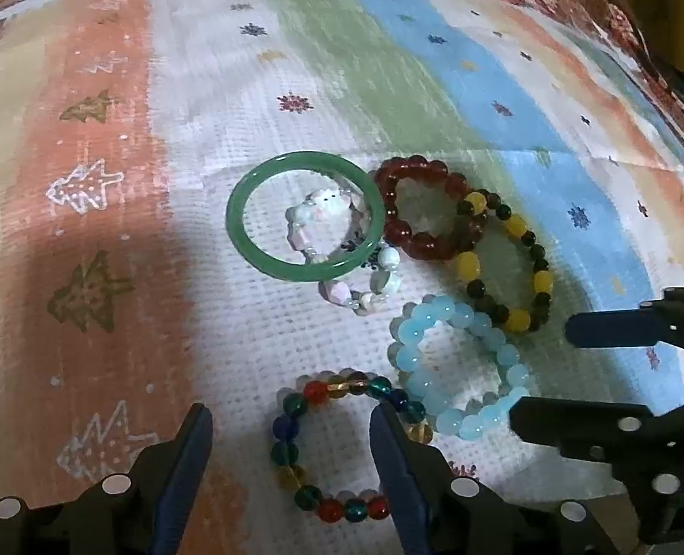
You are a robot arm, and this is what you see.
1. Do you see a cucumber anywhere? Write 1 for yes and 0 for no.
0
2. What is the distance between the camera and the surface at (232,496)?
11.7 cm
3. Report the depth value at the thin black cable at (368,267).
Not in this picture
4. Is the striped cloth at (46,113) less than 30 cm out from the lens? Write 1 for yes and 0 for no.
1
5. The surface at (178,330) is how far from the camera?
14.5 cm
